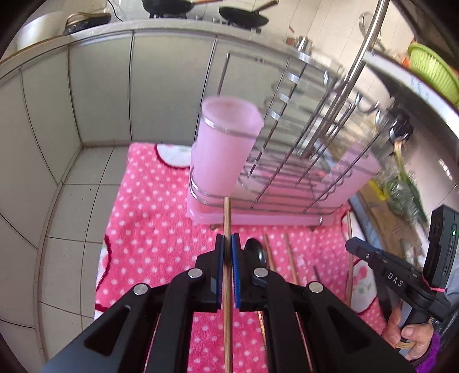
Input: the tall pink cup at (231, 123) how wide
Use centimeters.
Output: 5.5 cm
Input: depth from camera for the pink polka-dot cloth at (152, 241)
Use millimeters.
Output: 223 mm
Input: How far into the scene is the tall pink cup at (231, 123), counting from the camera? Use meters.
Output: 0.145 m
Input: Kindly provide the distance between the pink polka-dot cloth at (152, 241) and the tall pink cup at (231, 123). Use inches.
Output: 7.2 in
